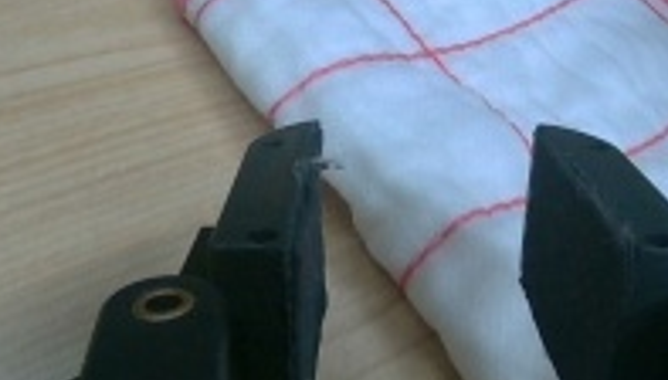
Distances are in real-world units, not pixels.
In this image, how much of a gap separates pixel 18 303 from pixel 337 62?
0.079 meters

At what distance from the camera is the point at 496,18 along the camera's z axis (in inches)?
7.63

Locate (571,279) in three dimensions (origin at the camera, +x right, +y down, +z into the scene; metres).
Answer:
(0.028, 0.011, 0.086)

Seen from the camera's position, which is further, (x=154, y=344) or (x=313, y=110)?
(x=313, y=110)

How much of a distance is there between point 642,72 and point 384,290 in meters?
0.100

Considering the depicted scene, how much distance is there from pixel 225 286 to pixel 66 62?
109 millimetres

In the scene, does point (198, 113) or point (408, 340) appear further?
point (198, 113)

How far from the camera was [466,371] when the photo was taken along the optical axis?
137 millimetres

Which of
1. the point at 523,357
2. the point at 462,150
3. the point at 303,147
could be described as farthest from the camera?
the point at 462,150

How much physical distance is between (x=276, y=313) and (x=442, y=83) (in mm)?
104

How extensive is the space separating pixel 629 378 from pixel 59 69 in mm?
136

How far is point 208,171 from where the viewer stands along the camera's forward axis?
15.8cm

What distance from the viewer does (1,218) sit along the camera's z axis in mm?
142

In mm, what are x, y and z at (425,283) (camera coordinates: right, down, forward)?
(17, 18, 140)

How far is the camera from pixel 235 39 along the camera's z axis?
16.4 cm

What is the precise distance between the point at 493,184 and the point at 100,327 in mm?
96

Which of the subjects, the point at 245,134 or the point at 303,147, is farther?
the point at 245,134

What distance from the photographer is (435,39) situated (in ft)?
0.594

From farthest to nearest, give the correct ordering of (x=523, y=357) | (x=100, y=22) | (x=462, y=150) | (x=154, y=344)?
(x=100, y=22) > (x=462, y=150) > (x=523, y=357) > (x=154, y=344)

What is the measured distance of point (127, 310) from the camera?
0.236 feet

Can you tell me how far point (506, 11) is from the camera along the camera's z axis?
0.644ft

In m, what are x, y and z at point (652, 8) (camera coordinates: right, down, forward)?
(0.096, -0.055, 0.217)

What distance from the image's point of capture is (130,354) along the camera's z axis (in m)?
0.066
